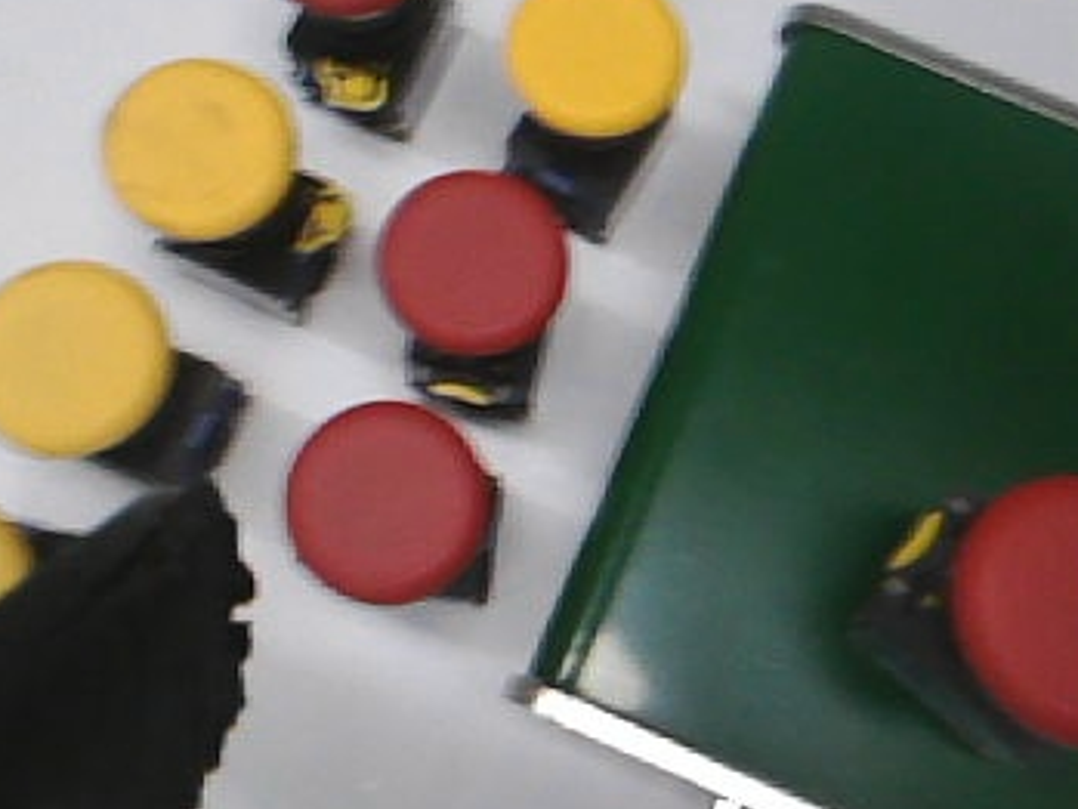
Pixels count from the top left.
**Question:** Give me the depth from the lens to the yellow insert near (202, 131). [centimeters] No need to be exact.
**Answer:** 30 centimeters

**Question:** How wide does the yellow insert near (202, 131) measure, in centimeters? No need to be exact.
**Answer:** 4 centimeters

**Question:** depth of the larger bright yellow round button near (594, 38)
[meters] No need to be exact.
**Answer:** 0.31 meters

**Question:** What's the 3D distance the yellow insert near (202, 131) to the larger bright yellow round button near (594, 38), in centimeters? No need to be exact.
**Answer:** 8 centimeters

